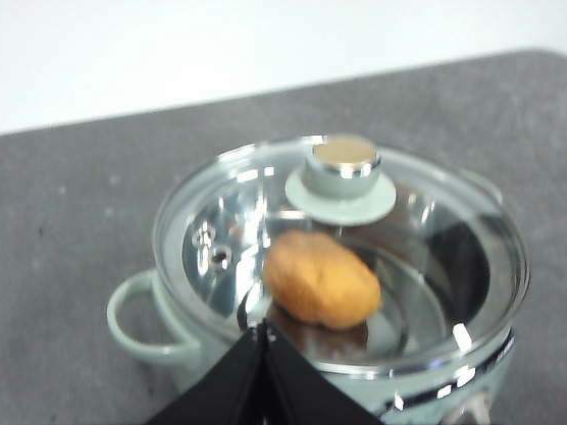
Input: distance from camera to the lid at pixel column 434, row 234?
A: 371 mm
B: 201 mm
Output: A
Input: distance from camera to the orange-brown potato at pixel column 314, row 277?
A: 333 mm
B: 552 mm
C: 201 mm
D: 915 mm
Output: A
Input: Does a 200 mm opening suffice to grasp the orange-brown potato at pixel column 314, row 277 across its width?
A: Yes
B: No
Output: A
Input: Now find how far the lid at pixel column 434, row 234 is from the orange-brown potato at pixel column 314, row 277.
A: 53 mm
B: 12 mm
C: 25 mm
D: 111 mm
Output: D
